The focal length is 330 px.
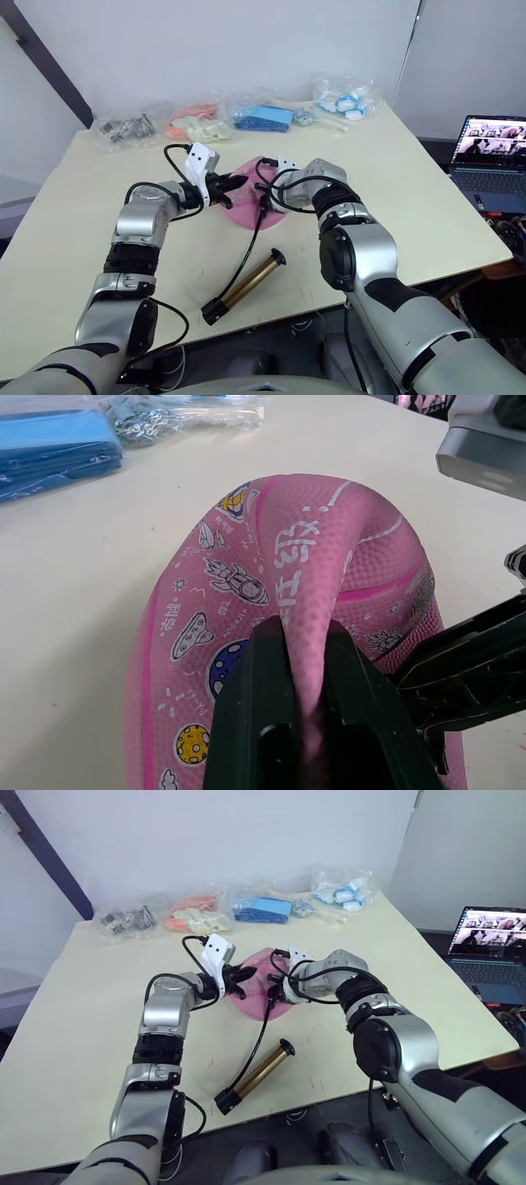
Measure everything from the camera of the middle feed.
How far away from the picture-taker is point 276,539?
0.082 meters

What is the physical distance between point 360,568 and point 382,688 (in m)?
0.051

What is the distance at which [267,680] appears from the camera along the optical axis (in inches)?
2.42

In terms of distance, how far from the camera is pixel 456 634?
0.114m

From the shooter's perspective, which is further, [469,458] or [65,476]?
[65,476]

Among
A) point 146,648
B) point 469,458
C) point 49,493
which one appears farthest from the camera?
point 49,493

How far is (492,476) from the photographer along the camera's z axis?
9.9 centimetres

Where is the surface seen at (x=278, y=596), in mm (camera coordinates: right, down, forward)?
(3, 0, 72)

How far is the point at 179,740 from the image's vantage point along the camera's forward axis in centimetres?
10.3

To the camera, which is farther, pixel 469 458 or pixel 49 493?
pixel 49 493

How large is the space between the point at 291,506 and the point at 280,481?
0.025 metres

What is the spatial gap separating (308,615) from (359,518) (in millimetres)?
37

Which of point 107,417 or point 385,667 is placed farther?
point 107,417

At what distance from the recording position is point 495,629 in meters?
0.102

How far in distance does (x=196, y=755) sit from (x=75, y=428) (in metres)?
0.425

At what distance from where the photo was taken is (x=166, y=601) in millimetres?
136

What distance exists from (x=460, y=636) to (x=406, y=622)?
18 mm

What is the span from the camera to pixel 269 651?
2.64 inches

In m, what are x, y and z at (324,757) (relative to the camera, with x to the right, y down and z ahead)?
(0.011, 0.030, 0.060)

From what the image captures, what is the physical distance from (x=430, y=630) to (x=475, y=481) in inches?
2.24

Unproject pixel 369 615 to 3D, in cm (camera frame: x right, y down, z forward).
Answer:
(3.6, 0.6, 11.0)

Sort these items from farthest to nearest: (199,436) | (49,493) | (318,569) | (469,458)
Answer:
(199,436)
(49,493)
(469,458)
(318,569)

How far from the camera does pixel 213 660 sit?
113mm
